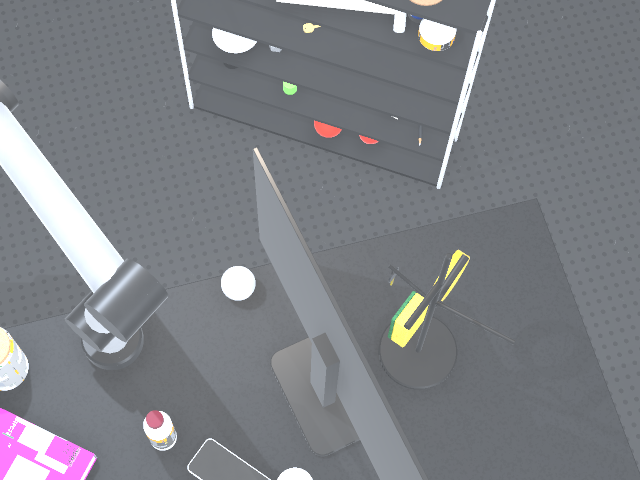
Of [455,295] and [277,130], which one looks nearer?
[455,295]

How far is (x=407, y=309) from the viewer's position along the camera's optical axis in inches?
72.91

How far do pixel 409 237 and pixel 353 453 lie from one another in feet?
1.47

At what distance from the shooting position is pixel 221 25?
285.2cm

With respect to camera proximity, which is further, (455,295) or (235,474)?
(455,295)

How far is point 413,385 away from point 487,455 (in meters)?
0.19

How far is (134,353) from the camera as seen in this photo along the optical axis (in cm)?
216.6

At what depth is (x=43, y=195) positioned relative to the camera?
1863 millimetres

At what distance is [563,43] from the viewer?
11.182 ft

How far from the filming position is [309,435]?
2.13 metres

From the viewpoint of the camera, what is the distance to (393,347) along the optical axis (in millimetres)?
2198

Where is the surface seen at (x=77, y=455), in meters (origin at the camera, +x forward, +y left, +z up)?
(2.090, 0.439, -0.390)

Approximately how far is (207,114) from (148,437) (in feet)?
4.68

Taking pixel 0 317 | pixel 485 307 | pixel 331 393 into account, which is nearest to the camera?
pixel 331 393

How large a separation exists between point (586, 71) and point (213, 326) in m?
1.65

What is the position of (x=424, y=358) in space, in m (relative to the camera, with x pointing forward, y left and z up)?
(2.191, -0.198, -0.225)

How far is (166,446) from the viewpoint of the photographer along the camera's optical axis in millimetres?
2106
